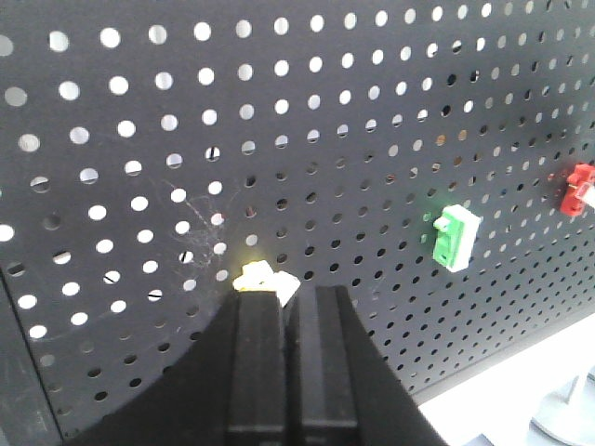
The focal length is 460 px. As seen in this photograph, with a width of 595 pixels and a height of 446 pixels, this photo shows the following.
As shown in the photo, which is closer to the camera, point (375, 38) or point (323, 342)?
point (323, 342)

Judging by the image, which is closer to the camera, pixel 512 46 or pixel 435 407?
pixel 512 46

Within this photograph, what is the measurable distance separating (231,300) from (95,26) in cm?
10.9

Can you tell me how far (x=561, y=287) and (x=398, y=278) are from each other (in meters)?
0.21

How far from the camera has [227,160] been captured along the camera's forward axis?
0.639 ft

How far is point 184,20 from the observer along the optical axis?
0.16m

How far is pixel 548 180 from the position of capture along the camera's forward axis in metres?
0.31

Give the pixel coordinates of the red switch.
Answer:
(578,189)

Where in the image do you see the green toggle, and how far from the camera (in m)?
[456, 237], 0.257 m

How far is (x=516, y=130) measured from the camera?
27.4 cm

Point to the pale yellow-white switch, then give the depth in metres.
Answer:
(265, 277), 0.218 metres

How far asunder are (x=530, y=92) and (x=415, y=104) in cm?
8.8

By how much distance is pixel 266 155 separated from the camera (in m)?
0.20

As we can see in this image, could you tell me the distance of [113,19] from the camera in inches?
6.11

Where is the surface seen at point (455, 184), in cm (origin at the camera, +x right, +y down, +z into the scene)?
(10.0, -1.2, 26.9)

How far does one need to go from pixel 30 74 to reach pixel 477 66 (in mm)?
201

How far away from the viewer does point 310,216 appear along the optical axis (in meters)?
0.23

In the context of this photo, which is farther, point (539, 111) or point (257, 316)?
point (539, 111)

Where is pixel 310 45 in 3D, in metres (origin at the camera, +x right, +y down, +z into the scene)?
(0.010, -0.066, 0.188)

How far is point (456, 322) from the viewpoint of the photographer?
0.34 metres
